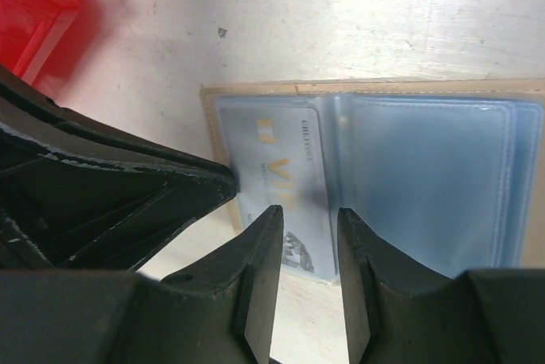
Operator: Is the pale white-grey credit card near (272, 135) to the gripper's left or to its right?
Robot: left
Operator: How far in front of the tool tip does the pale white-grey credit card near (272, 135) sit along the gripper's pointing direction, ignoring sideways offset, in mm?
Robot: 34mm
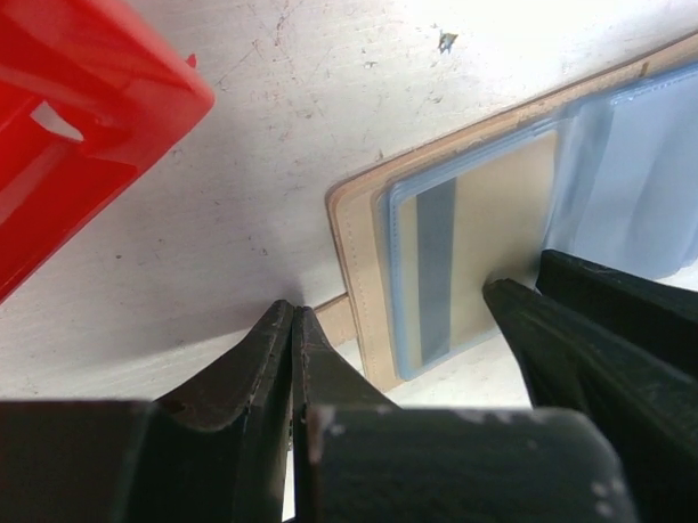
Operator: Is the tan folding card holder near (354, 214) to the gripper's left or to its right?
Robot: right
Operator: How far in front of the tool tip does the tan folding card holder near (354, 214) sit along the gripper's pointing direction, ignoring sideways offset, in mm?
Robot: 16mm
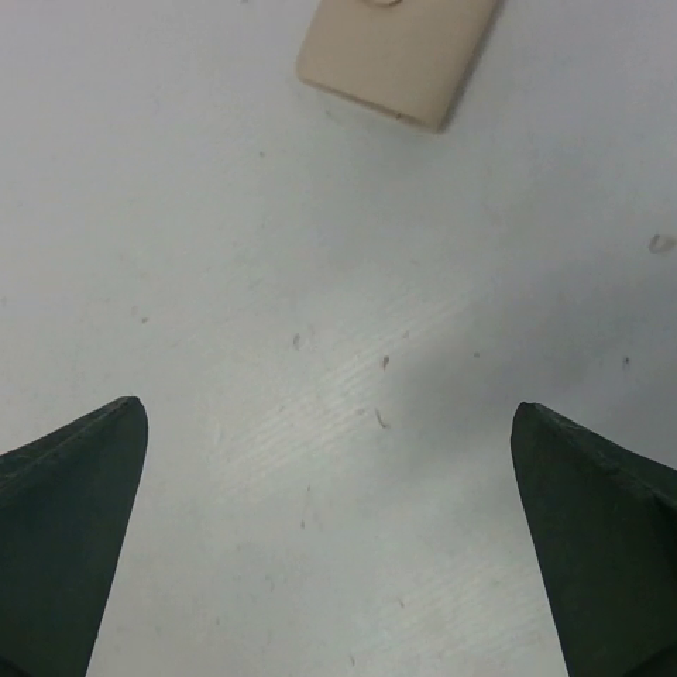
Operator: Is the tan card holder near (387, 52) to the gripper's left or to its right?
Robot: right
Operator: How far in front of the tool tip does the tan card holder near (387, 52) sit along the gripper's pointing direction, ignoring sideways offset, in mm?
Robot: 199mm
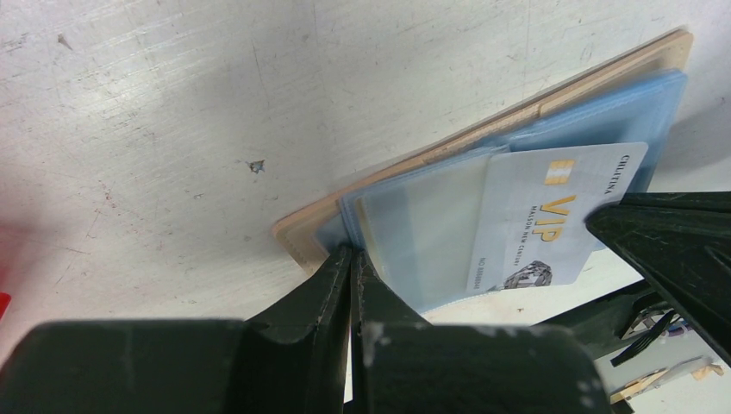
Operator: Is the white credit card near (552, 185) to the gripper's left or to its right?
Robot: right
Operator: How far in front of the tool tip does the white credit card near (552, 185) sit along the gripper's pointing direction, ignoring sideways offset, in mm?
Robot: 15mm
